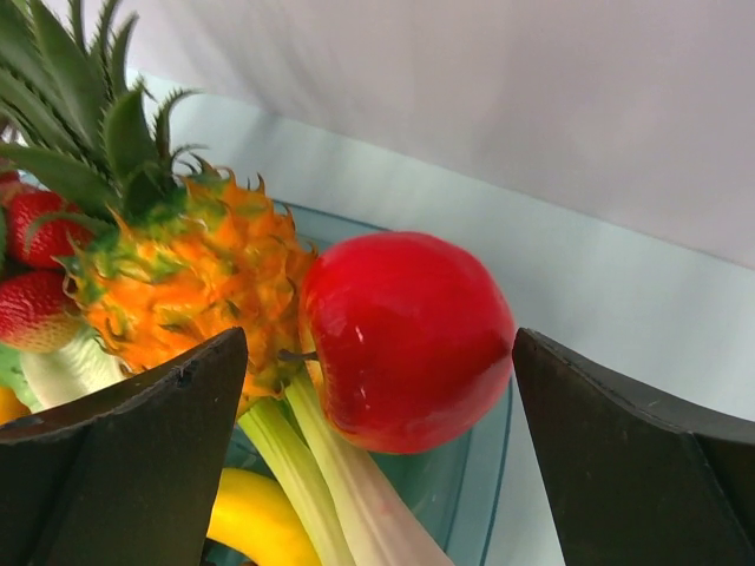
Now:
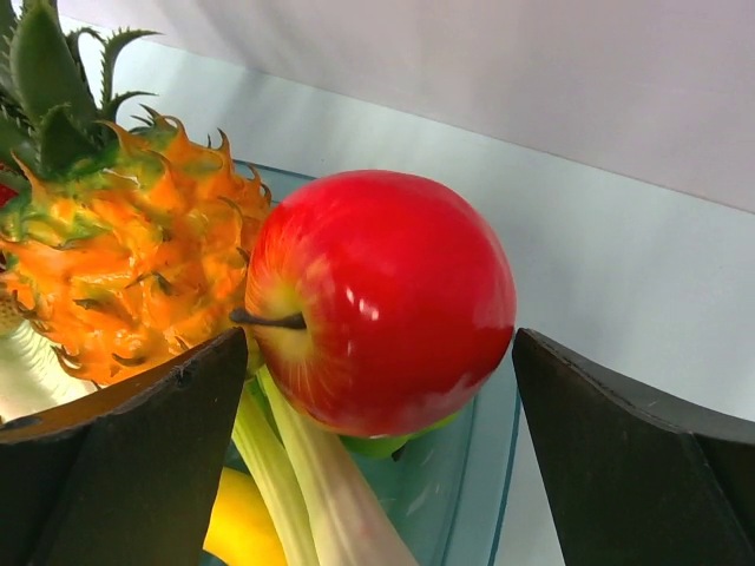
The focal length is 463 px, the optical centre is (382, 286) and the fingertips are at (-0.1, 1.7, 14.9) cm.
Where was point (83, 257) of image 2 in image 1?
[166, 289]
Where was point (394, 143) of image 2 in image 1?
[398, 183]
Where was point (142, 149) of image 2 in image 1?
[206, 196]
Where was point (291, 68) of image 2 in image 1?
[307, 113]
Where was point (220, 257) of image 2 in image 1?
[270, 284]
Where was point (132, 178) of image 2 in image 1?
[200, 221]
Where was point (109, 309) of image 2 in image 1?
[188, 332]
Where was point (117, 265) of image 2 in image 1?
[194, 295]
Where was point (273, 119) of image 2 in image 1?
[286, 157]
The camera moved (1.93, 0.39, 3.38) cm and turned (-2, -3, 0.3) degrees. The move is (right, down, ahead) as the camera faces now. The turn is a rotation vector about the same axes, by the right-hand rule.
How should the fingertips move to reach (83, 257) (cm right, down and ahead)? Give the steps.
Match in image 1: (166, 289)
Lens distortion: small
With the camera's turn undone = (166, 289) rotated by (2, 3, -0.3) degrees = (195, 274)
Parallax in x = 195 - 83 = 112 px
Pixels from centre = 195 - 382 = -187 px
Depth = (focal length * move right - pixels from centre * move ahead) / parallax = (463 * 1.93 - (-187) * 3.38) / 112 = (893.59 - (-632.06)) / 112 = 1525.65 / 112 = 13.6 cm
Right of the camera: about -8.9 cm
Down from the camera: about -0.9 cm
Offset = (right, down, depth) - fingertips = (-8.9, -0.9, 13.6) - (-0.1, 1.7, 14.9) = (-8.8, -2.6, -1.3) cm
Between the fingers? no
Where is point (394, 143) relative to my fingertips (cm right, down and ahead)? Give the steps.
Match in image 1: (398, 183)
Lens distortion: small
With the camera's turn undone = (398, 183) rotated by (2, 3, -0.3) degrees = (422, 165)
Parallax in x = 422 - 394 = 28 px
Pixels from centre = 422 - 382 = 40 px
Depth = (focal length * move right - pixels from centre * move ahead) / parallax = (463 * 1.93 - 40 * 3.38) / 28 = (893.59 - 135.2) / 28 = 758.39 / 28 = 27.1 cm
Right of the camera = (x - centre x) * depth / focal length = (394 - 382) * 27.1 / 463 = 0.7 cm
Down from the camera = (y - centre y) * depth / focal length = (143 - 286) * 27.1 / 463 = -8.4 cm
Offset = (right, down, depth) - fingertips = (0.7, -8.4, 27.1) - (-0.1, 1.7, 14.9) = (0.8, -10.1, 12.2) cm
Between the fingers? no
